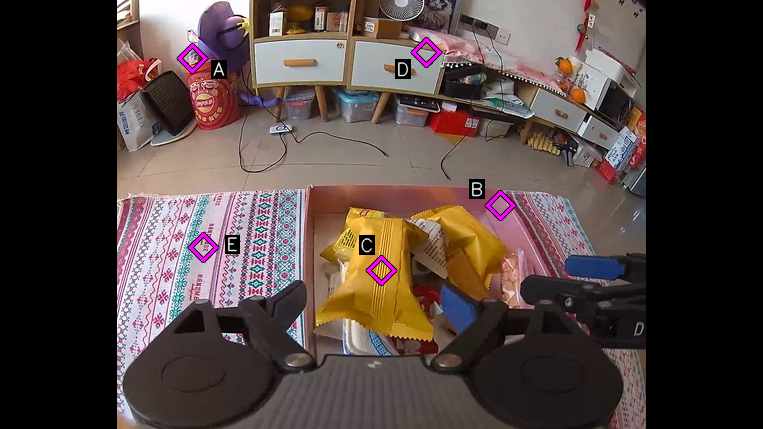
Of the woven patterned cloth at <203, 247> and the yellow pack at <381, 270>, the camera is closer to the yellow pack.
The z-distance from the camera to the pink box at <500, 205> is 321 millimetres.
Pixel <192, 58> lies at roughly 737 millimetres from the camera.
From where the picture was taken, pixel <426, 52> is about 867 millimetres away.
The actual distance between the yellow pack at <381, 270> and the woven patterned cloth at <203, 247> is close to 224 millimetres.
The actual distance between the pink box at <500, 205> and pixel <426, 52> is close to 843 millimetres.
